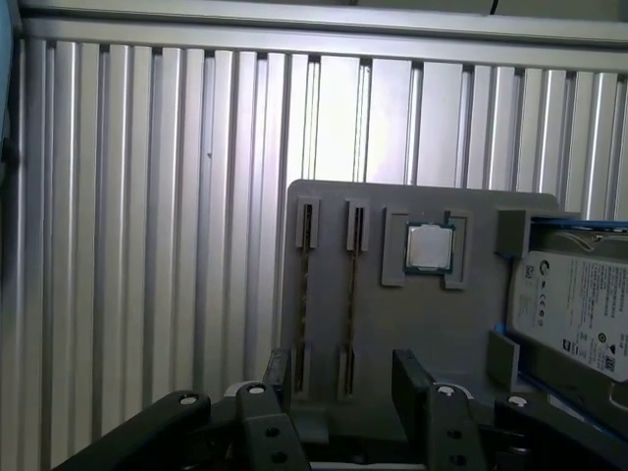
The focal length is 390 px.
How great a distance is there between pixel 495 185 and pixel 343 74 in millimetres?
144

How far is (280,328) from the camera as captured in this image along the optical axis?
0.302 metres

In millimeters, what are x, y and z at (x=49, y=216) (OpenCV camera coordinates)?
(-205, -18, 296)

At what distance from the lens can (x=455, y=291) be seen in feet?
0.967

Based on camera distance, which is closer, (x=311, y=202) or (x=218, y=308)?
(x=311, y=202)

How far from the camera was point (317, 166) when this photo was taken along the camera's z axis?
29.6 centimetres

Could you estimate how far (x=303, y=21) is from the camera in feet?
0.949

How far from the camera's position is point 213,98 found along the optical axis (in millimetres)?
294

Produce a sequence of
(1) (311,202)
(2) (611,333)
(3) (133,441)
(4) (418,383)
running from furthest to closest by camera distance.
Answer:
(1) (311,202), (2) (611,333), (4) (418,383), (3) (133,441)

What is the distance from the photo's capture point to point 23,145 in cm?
29.3

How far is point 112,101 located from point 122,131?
24 millimetres

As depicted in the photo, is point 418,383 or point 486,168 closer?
point 418,383

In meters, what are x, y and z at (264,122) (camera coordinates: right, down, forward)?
(-0.038, -0.089, 0.295)

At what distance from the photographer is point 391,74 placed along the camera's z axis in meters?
0.293

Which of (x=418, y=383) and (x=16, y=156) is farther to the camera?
(x=16, y=156)

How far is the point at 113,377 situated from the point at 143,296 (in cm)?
6.9

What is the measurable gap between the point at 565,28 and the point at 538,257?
17.9 centimetres

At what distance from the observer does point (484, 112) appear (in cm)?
29.5

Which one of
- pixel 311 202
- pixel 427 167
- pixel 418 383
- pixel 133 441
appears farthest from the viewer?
pixel 427 167

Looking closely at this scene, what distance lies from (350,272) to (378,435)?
0.130 m

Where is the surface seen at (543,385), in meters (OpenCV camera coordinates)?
(0.147, 0.094, 0.247)

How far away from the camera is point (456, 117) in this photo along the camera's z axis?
29.5 cm

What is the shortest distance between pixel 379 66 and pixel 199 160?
15.4 cm
